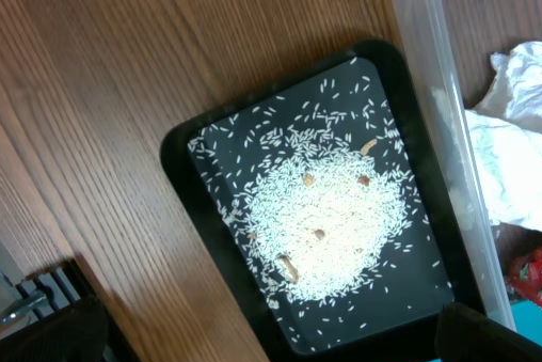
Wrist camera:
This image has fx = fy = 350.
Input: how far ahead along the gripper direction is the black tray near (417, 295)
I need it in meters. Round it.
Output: 0.18 m
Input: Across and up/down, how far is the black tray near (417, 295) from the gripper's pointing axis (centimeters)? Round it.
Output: 14 cm to the right / 16 cm down
